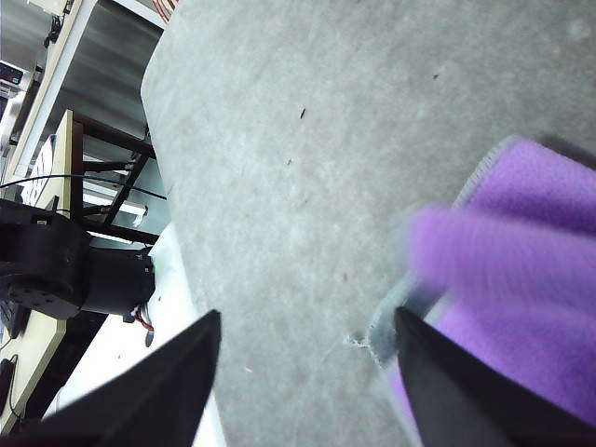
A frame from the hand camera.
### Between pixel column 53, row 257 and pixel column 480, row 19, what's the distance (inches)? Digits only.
14.4

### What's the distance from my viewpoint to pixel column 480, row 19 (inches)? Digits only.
8.4

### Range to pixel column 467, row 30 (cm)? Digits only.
21.9

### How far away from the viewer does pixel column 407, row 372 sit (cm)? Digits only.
11.1

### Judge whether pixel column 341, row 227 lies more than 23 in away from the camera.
no

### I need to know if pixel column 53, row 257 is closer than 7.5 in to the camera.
no

